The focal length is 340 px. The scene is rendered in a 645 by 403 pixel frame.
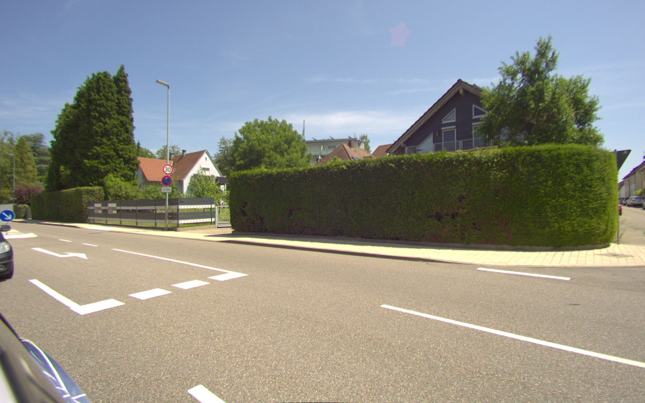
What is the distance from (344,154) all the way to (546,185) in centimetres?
3249

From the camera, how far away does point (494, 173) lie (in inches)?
367

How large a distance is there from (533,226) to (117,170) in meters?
32.5

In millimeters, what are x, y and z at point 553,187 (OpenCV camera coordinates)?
(6502, -352, 9235)

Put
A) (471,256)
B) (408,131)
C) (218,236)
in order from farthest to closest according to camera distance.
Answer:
(408,131), (218,236), (471,256)

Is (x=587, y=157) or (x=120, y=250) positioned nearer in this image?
(x=587, y=157)

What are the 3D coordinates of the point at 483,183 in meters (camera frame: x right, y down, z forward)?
(4.64, -0.47, 9.36)

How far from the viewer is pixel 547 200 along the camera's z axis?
30.2 feet

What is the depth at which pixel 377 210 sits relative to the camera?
10.7 m

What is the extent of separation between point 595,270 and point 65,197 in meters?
36.0

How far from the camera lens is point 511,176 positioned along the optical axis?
930 cm

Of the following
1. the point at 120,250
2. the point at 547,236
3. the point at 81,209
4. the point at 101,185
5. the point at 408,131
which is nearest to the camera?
the point at 547,236

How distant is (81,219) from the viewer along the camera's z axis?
90.5ft

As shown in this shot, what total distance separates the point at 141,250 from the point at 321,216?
6267 millimetres

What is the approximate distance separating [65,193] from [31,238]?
15.5 meters

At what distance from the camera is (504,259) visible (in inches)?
319

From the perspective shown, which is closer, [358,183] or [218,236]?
[358,183]

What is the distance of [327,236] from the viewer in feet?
39.3

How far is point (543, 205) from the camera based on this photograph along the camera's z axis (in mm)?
9217

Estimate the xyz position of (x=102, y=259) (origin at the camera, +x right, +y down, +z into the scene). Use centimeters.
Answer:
(-602, 161, 940)

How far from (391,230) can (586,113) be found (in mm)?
11988

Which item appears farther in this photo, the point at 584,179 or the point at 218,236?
the point at 218,236

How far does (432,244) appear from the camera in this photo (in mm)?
9832
